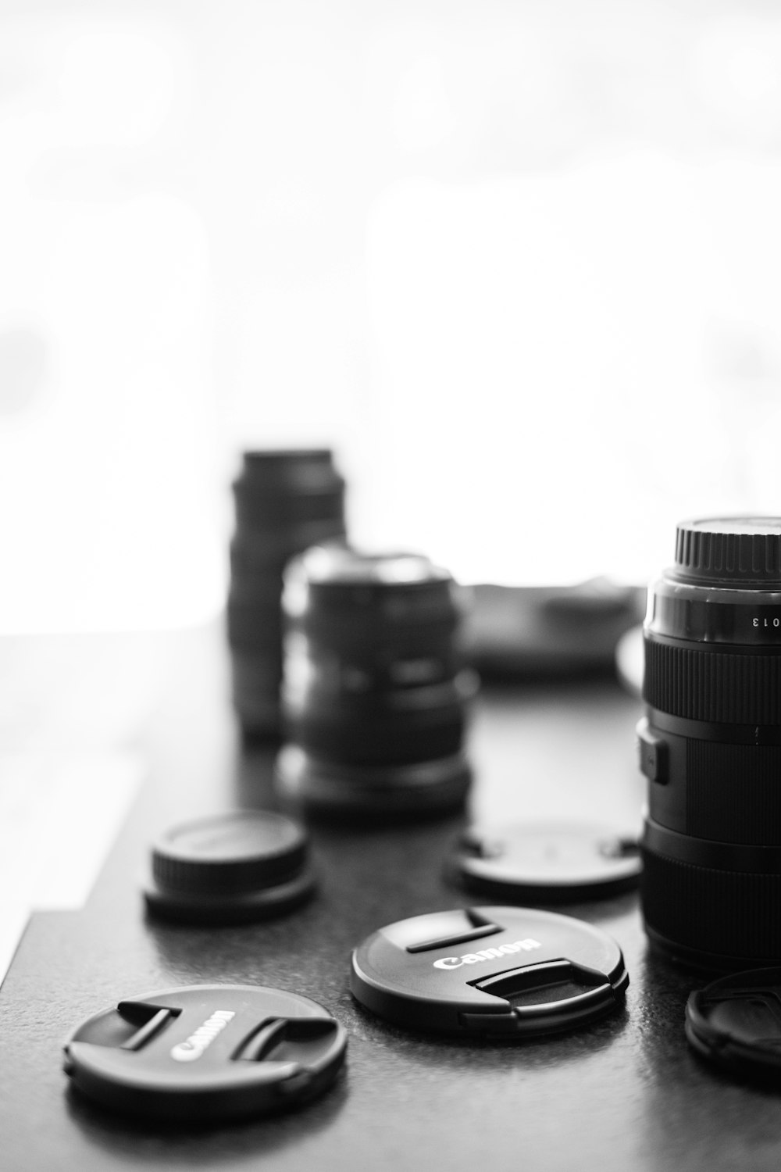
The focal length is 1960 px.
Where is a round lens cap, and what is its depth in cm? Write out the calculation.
Pixel: (490, 973)
Edge pixels: (353, 970), (626, 975)
Apparent size = sqrt((626 - 353)**2 + (975 - 970)**2) = 273 px
Physical size ~ 8.7 cm
Depth = focal length * physical size / apparent size = 1960 * 8.7 / 273 = 62.5 cm
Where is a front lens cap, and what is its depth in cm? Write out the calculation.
Pixel: (205, 1052)
Edge pixels: (65, 1062), (346, 1045)
Apparent size = sqrt((346 - 65)**2 + (1062 - 1045)**2) = 282 px
Physical size ~ 8.2 cm
Depth = focal length * physical size / apparent size = 1960 * 8.2 / 282 = 57.0 cm
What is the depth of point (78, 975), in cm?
66.5
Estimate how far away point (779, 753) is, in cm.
62.6
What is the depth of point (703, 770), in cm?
63.6
